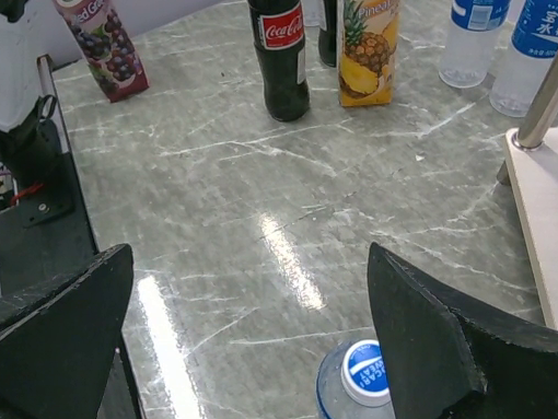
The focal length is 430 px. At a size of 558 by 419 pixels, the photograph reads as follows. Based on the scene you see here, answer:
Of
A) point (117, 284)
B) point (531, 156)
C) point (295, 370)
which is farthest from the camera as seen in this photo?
point (531, 156)

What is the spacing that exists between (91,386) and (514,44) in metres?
0.567

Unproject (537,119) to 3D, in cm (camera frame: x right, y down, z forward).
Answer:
(25.8, -9.0, 43.4)

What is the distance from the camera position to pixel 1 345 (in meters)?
0.075

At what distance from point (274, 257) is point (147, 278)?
153 millimetres

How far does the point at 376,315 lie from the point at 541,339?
0.215ft

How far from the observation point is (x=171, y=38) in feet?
2.513

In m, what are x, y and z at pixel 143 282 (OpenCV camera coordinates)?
(-0.160, 0.086, 0.503)

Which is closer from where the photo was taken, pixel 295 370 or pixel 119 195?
pixel 295 370

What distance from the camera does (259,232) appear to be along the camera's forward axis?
522 mm

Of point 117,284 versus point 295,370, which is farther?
point 295,370

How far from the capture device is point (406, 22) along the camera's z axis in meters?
0.710

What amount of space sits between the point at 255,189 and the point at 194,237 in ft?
0.328

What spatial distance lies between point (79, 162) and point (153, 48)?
0.872 ft

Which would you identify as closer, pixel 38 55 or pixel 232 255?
pixel 232 255

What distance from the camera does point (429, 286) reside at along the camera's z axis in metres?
0.105

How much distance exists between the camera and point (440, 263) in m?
0.475

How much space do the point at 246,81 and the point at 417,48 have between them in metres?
0.272

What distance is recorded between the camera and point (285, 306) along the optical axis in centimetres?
46.7

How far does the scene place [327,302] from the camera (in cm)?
46.4

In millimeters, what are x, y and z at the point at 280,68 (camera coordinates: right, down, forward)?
(2, -178, 539)

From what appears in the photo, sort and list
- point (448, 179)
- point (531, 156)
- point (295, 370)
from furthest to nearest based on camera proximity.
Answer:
point (448, 179), point (531, 156), point (295, 370)

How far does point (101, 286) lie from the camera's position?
0.392 feet
